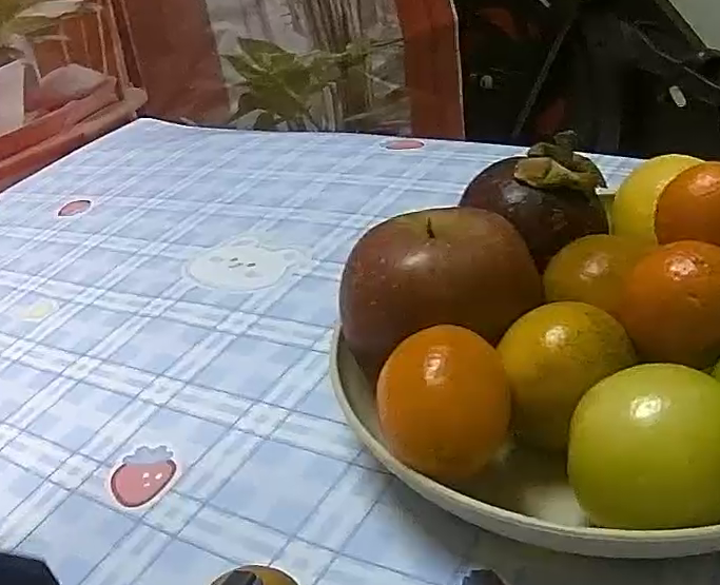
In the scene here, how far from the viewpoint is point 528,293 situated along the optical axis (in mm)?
233

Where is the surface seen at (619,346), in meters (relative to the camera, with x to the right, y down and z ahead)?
(0.071, 0.014, 0.208)

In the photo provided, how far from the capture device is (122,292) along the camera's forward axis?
37.1cm

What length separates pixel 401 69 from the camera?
1.135 m

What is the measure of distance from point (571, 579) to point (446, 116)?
107.6 cm

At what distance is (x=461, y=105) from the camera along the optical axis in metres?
1.214

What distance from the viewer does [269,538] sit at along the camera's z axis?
0.713 feet

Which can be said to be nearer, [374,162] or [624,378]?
[624,378]

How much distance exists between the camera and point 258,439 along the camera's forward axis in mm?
257

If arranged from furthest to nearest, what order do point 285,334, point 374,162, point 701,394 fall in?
point 374,162
point 285,334
point 701,394

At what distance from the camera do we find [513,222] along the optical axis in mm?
263

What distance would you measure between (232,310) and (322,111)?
80.7cm

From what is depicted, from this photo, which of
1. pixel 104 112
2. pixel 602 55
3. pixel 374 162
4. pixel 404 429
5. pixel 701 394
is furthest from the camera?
pixel 602 55

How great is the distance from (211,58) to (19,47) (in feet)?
0.829

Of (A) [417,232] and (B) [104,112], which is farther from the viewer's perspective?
(B) [104,112]

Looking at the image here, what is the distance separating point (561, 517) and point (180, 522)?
0.113 m

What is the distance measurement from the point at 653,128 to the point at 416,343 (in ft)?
3.247

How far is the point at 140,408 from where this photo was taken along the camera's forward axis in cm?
28.4

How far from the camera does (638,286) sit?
0.687 ft

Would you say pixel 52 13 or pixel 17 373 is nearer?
pixel 17 373

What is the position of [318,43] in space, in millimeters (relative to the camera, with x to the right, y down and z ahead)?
(-56, -347, 1061)

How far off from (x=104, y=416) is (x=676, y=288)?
20.5cm

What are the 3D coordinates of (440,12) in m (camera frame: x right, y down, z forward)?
(0.118, -0.424, 1.132)
